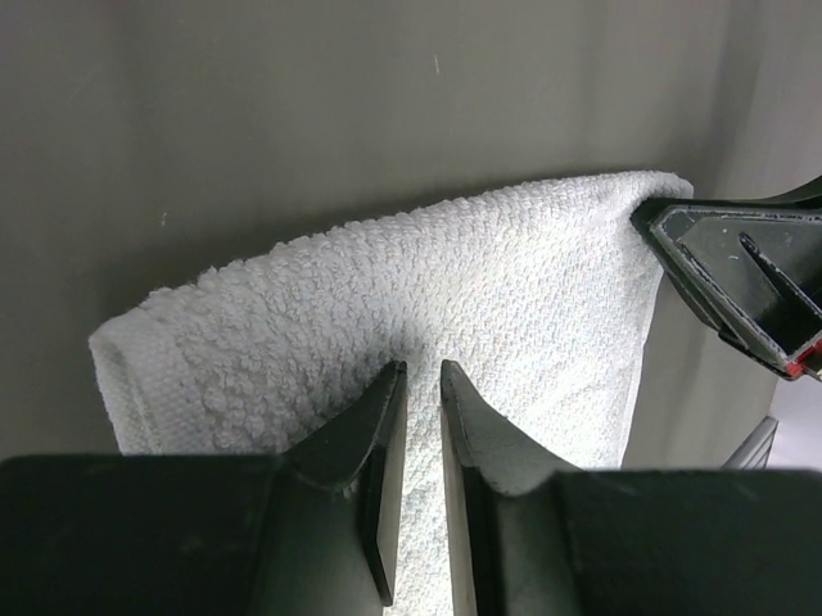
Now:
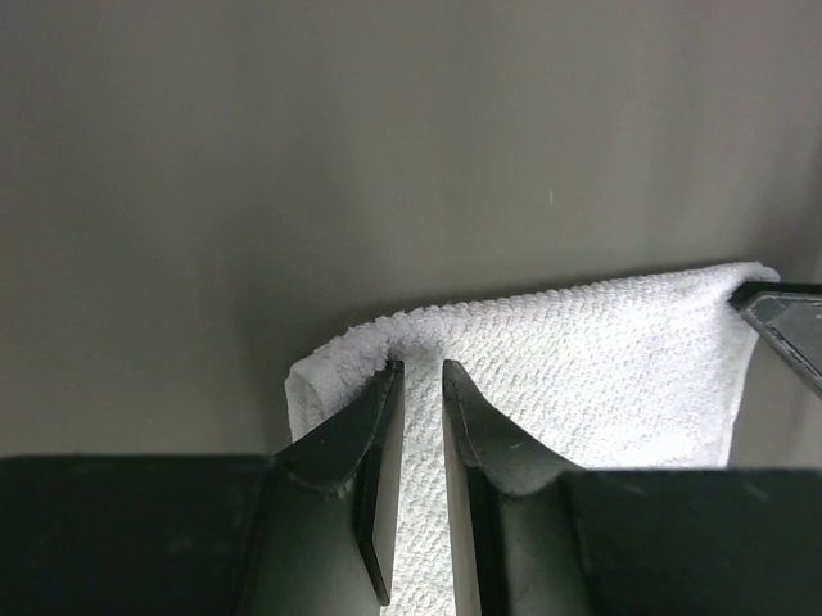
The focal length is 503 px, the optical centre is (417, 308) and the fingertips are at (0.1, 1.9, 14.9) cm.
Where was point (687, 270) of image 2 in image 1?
[602, 174]
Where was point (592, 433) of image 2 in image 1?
[504, 364]
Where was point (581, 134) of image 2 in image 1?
out of view
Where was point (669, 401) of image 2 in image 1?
[584, 323]
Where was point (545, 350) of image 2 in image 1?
[462, 276]
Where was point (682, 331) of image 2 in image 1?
[597, 244]
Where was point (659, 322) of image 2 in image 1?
[577, 234]
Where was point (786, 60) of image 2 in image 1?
out of view
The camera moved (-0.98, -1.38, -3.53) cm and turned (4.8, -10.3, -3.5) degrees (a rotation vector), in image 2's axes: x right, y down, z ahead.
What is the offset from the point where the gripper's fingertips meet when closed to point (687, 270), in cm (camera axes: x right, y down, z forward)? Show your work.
In image 1: (602, 174)
Lens distortion: small
Corrected for the turn = (602, 174) rotated by (-4.8, 10.3, 3.5) degrees = (716, 224)
Disparity in y = 224 - 270 = -46 px
Pixels from centre = 224 - 308 = -84 px
Depth = (focal length * move down - pixels from centre * move ahead) / disparity = (503 * (-1.38) - (-84) * (-3.53)) / (-46) = (-694.14 - 296.52) / (-46) = -990.66 / (-46) = 21.5 cm
Right of the camera ~ 11.7 cm
Down from the camera ~ -1.7 cm
From the fingertips = (right, down, depth) - fingertips = (11.7, -1.7, 21.5) - (0.1, 1.9, 14.9) = (11.6, -3.6, 6.6) cm
Between the fingers? no
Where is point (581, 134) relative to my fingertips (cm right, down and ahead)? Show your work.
In image 1: out of view, so can't triangulate
Depth ~ 17.0 cm
Right of the camera = (x - centre x) * depth / focal length = (581 - 417) * 17.0 / 503 = 5.5 cm
Down from the camera = (y - centre y) * depth / focal length = (134 - 308) * 17.0 / 503 = -5.9 cm
From the fingertips = (right, down, depth) - fingertips = (5.5, -5.9, 17.0) - (0.1, 1.9, 14.9) = (5.4, -7.8, 2.1) cm
Between the fingers? no
